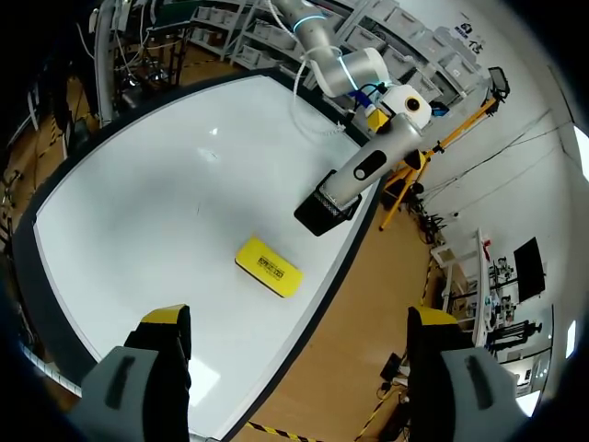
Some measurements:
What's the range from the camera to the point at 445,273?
208.9 centimetres from the camera.
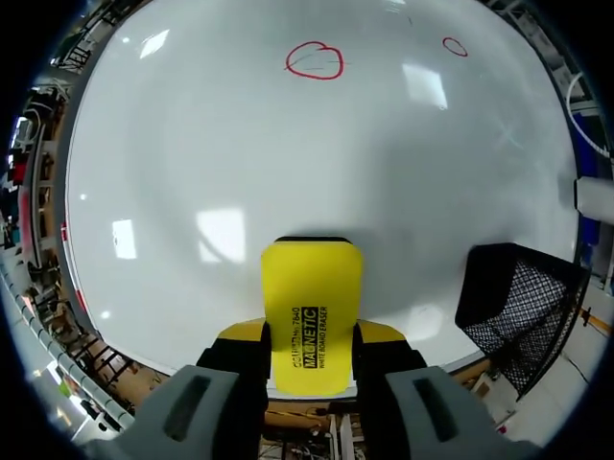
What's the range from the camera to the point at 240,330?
8.5 centimetres from the camera.
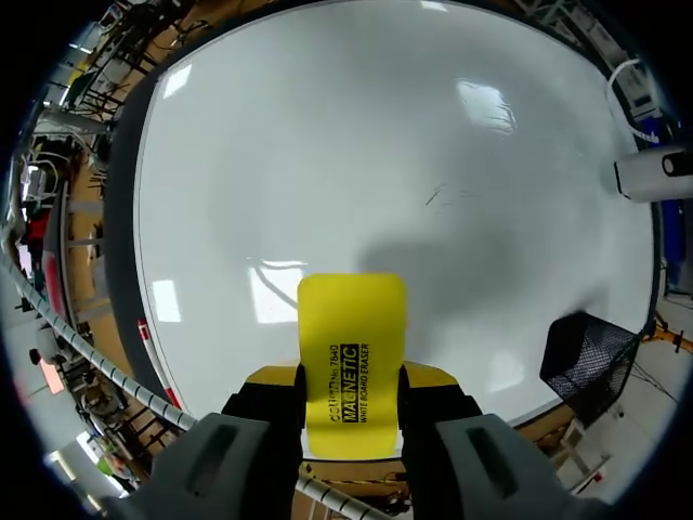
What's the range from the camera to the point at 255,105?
16.6 centimetres from the camera.
